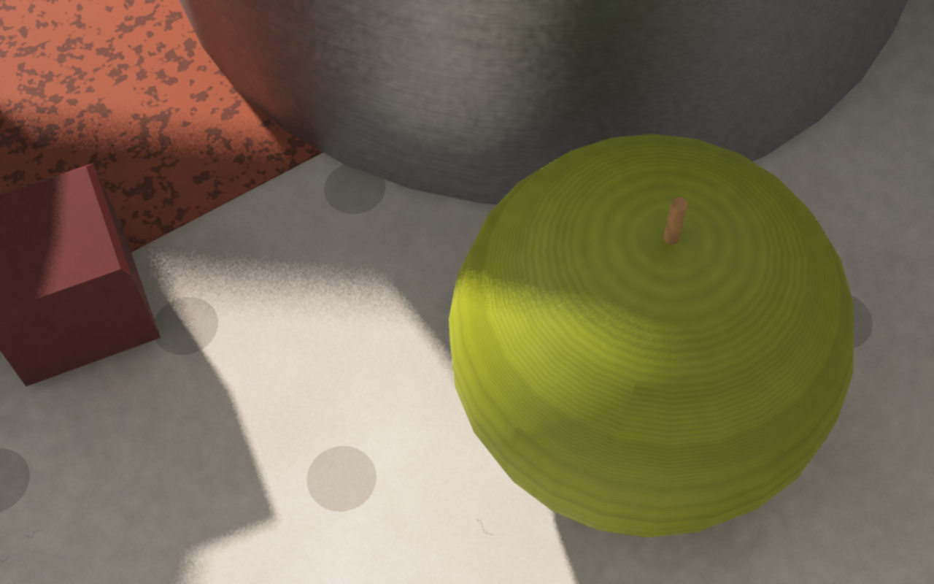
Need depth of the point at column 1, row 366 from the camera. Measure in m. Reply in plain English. It's 0.276 meters away.
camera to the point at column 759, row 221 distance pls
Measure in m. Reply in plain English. 0.215 meters from the camera.
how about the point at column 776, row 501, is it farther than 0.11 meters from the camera yes
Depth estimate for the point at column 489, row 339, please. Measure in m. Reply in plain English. About 0.220 meters.
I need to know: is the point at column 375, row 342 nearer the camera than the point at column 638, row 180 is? no
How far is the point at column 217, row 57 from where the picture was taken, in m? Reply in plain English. Maybe 0.308 meters.
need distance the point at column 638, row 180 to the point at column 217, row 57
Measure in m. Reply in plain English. approx 0.131 meters
